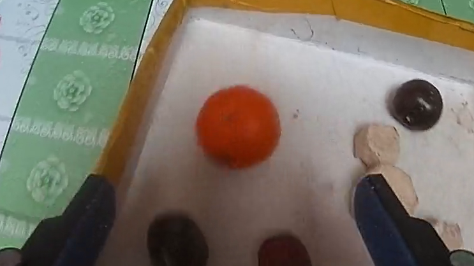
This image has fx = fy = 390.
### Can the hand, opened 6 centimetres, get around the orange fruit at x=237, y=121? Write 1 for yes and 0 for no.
1

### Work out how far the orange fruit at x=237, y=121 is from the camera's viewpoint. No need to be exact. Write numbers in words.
sixteen centimetres

